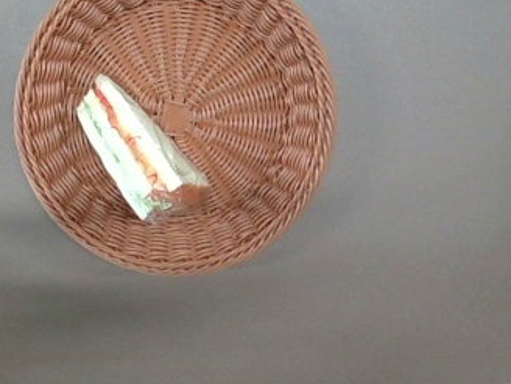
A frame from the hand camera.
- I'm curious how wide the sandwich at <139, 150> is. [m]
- roughly 0.058 m
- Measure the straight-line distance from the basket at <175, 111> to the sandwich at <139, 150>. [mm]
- roughly 91 mm
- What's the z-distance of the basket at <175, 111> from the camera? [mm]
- roughly 586 mm
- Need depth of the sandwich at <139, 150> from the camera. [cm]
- roughly 51.4 cm
